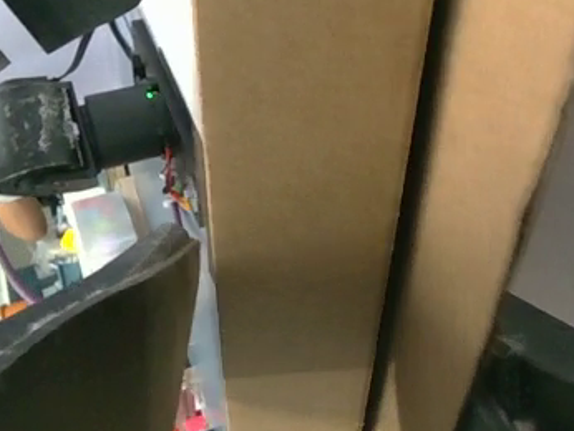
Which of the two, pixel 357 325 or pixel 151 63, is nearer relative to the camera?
pixel 357 325

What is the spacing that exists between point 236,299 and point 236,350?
13 millimetres

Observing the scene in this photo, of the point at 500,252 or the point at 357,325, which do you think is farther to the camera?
the point at 357,325

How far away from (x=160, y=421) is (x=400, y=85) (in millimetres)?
72

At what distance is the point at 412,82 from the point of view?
3.04 inches

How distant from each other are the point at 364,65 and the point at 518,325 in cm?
3.9

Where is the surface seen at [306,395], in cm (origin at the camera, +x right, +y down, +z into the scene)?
(0.3, 3.2, 11.9)

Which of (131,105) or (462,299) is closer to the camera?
(462,299)

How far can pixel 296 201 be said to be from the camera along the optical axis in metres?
0.090

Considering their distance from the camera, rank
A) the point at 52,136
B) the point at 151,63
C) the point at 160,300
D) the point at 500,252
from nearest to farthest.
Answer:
the point at 500,252 < the point at 160,300 < the point at 52,136 < the point at 151,63

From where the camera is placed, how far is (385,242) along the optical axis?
0.094 m

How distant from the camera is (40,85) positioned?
48.6 cm

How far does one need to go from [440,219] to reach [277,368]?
47mm

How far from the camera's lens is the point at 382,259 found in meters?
0.097

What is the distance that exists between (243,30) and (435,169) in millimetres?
29

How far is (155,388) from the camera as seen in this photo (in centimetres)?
11.1

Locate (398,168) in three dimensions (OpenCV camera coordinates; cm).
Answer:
(1.5, -0.6, 8.6)

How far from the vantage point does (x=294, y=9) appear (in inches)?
2.81

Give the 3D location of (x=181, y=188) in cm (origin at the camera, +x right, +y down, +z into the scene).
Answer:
(-8.9, -2.4, 55.6)

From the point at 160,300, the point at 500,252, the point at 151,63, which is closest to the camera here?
the point at 500,252

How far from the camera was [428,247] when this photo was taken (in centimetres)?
8.6

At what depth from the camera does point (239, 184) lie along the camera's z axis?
0.088 metres
